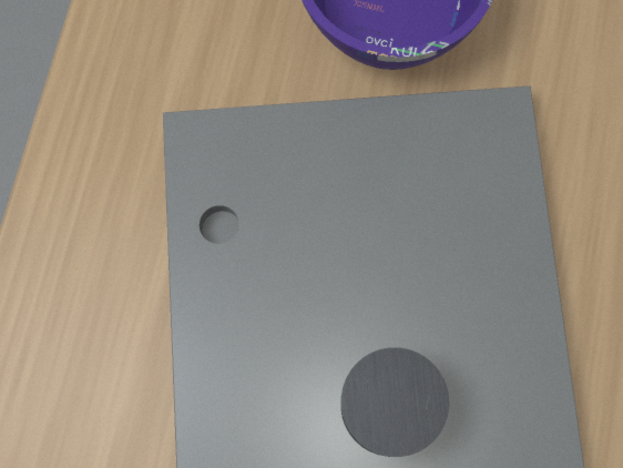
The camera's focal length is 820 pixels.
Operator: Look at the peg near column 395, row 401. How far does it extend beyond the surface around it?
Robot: roughly 1 in
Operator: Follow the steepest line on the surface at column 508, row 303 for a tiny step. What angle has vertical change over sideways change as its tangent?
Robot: roughly 0°
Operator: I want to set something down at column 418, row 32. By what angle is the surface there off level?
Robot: roughly 0°
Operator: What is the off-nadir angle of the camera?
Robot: roughly 15°
